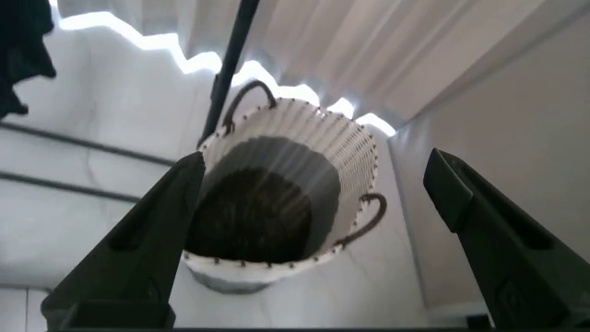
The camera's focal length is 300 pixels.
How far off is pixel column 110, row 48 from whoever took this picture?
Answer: It's 41.9 inches away.
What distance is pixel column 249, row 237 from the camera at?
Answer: I'd estimate 36.5 inches.
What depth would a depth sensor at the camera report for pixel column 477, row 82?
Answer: 45.5 inches, roughly.
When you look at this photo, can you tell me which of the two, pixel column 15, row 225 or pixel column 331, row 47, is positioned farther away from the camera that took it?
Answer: The more distant is pixel column 331, row 47.
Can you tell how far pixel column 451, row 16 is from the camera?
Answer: Depth: 40.1 inches.
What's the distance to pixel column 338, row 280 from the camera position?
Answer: About 39.5 inches.
